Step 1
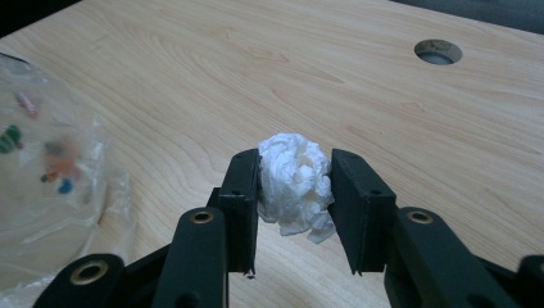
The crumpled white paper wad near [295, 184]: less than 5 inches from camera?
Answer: Yes.
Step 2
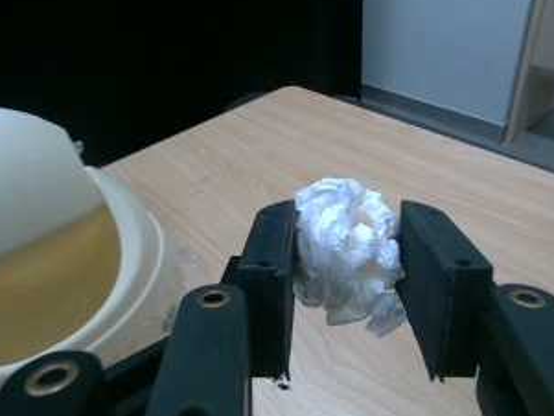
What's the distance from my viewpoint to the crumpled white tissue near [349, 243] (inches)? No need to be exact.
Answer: 4 inches.
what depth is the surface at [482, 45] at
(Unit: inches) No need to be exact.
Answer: 53 inches.
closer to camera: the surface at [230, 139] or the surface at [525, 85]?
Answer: The surface at [230, 139].
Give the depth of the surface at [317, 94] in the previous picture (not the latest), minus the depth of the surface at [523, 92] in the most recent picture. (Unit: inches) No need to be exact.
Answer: -42 inches.
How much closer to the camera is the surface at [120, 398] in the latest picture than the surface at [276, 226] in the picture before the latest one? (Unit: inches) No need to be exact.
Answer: 6 inches.
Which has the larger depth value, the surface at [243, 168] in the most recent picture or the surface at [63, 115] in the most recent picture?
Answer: The surface at [63, 115] in the most recent picture.
